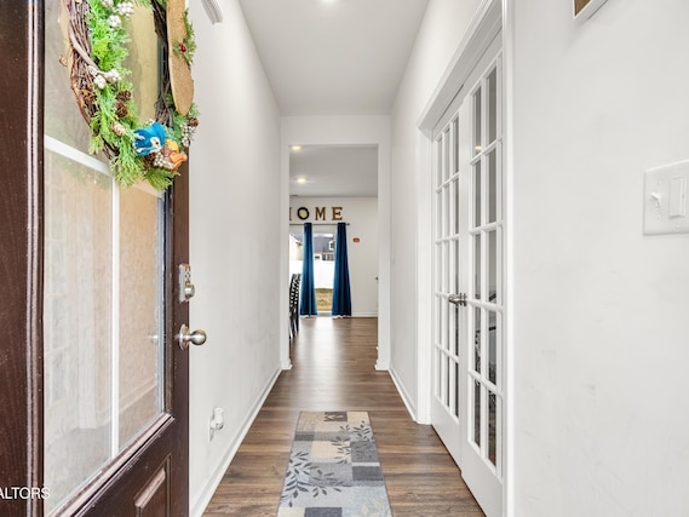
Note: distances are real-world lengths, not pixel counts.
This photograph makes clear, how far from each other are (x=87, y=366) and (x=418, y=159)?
8.13 feet

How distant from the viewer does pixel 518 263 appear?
1.27 meters

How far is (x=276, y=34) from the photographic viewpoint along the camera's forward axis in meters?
2.77

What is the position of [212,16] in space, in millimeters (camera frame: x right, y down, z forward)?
(-630, -1153, 1850)

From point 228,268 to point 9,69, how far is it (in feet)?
5.58

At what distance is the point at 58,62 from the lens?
0.65 meters

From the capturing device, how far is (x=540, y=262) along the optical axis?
44.9 inches

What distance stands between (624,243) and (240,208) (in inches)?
81.0

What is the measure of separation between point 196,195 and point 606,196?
1448 mm

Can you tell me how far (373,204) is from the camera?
8942 millimetres

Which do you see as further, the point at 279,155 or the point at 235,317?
the point at 279,155

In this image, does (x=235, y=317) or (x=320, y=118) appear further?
(x=320, y=118)

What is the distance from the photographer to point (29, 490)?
1.72 ft

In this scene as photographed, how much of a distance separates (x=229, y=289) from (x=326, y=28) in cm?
191

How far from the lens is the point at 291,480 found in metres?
2.00

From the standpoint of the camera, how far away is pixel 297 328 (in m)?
6.55

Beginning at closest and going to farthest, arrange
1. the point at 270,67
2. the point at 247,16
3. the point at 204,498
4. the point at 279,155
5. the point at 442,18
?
1. the point at 204,498
2. the point at 442,18
3. the point at 247,16
4. the point at 270,67
5. the point at 279,155

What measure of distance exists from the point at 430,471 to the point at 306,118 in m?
3.49

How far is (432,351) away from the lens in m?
2.71

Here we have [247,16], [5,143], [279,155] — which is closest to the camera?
[5,143]

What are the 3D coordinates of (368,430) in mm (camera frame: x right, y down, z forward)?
(157, 1140, 2623)

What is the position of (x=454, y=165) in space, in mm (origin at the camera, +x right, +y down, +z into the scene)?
(639, -544, 2324)
